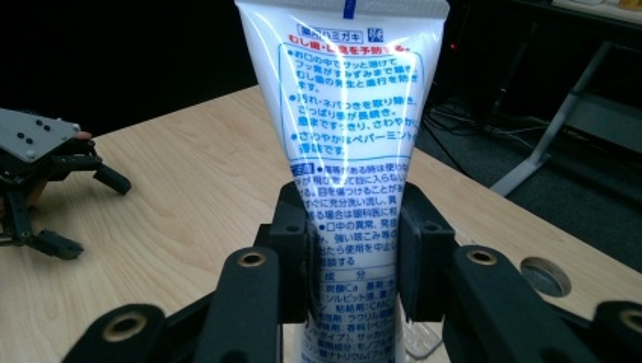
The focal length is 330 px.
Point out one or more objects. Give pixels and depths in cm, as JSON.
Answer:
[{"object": "tube", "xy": [349, 142], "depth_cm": 8.3}]

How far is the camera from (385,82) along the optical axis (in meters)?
0.08

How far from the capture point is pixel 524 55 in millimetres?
1843

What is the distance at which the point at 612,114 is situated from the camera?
1.32 meters

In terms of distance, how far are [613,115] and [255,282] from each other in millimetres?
1765

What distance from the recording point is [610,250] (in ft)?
4.20

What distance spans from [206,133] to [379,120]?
470 mm

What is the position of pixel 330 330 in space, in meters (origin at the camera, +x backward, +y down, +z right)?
(-0.086, 0.039, 0.003)

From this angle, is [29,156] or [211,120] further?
[211,120]

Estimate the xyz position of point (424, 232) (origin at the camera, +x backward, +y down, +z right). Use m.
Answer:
(-0.073, 0.011, 0.023)

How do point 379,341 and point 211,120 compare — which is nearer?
point 379,341

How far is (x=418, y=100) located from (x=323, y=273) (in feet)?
0.17

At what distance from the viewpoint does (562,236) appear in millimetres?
396

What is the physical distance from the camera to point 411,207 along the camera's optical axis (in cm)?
8.4

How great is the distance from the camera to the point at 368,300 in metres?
0.09

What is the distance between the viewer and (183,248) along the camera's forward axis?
1.149ft

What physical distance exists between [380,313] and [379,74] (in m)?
0.06
